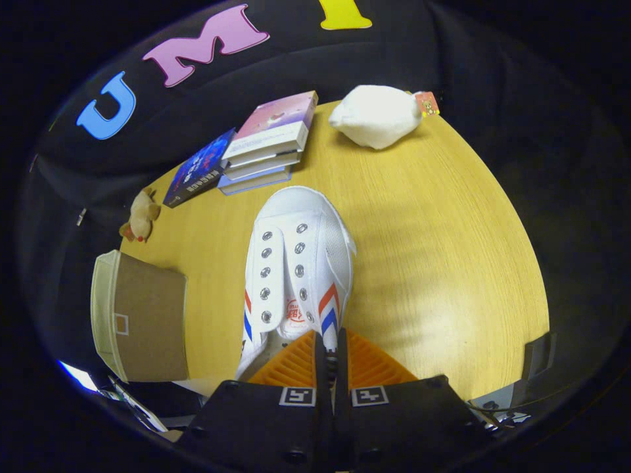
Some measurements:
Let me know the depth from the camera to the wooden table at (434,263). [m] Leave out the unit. 0.25
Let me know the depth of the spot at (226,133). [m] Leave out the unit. 0.50
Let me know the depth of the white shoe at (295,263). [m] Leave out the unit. 0.14
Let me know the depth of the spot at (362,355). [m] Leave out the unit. 0.10
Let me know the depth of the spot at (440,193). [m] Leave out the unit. 0.29
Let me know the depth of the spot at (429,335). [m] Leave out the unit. 0.21
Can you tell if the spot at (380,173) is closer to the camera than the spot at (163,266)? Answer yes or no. Yes.
